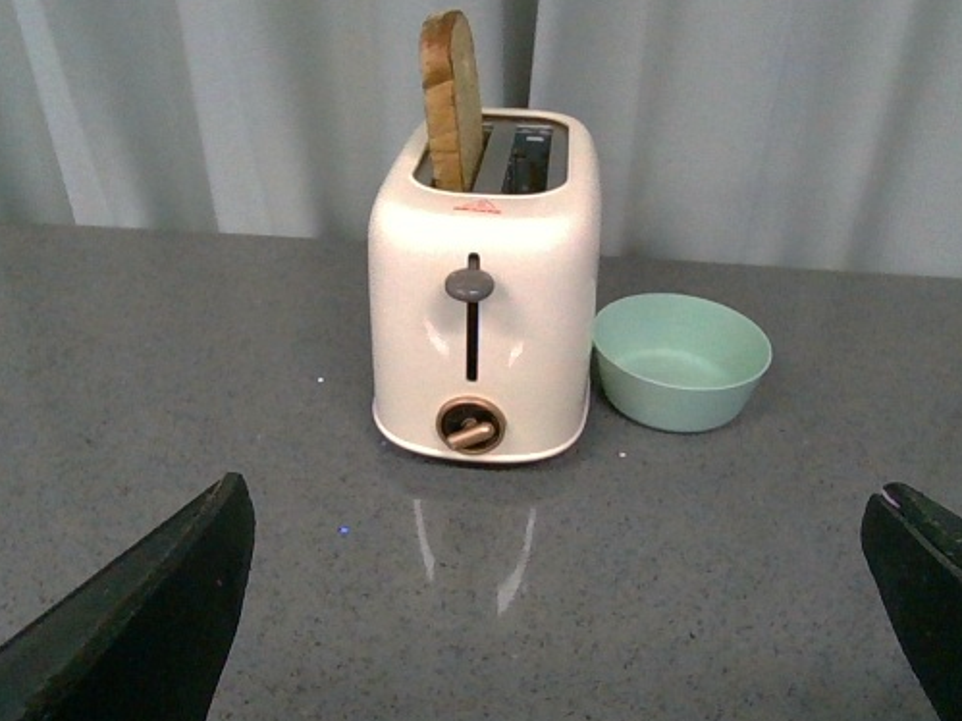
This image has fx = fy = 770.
(1) Is the gap between the fingertips and the cream toaster smaller than 120 millimeters?
a. Yes b. No
Solution: b. No
